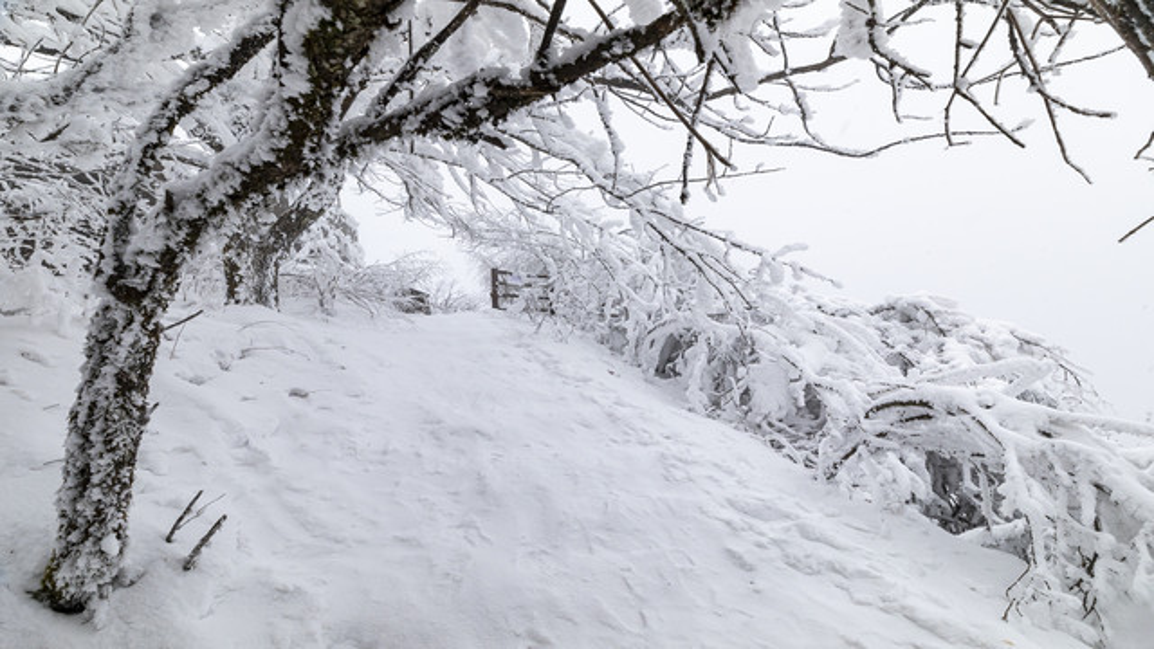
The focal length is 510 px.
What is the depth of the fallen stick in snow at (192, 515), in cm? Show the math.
Edge pixels: (166, 542), (222, 494)
Real size ≈ 29.1 cm
Size in the image = √((222 − 166)² + (542 − 494)²) = 74 px
Distance from the camera = focal length × real size ÷ size in the image = 510 × 29.1 ÷ 74 = 200.6 cm
